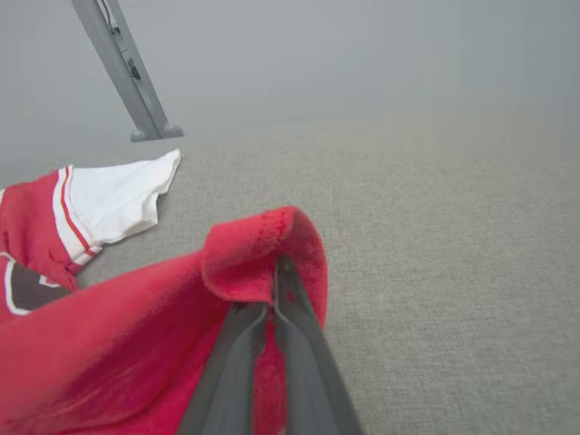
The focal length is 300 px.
- With the point at (x=397, y=225) as zero, what's the depth of the point at (x=42, y=185)? Tell me briefly.
- Around 7 cm deeper.
- how far away is the point at (x=490, y=176) from the camera in this shot
Answer in a sentence.
- It's about 24 cm away.
- How far into the scene is the point at (x=421, y=120), counting from the camera? Tell me briefly.
- Roughly 31 cm.
- How far away does the point at (x=137, y=44) sit from the point where this was shot? Tell me briefly.
- Roughly 54 cm from the viewpoint.
- What's the camera's distance to the point at (x=12, y=202)? Tell me briefly.
- Around 25 cm.
- Could you estimate how far the point at (x=178, y=52) is from the camera? Tell me briefly.
- Approximately 55 cm.
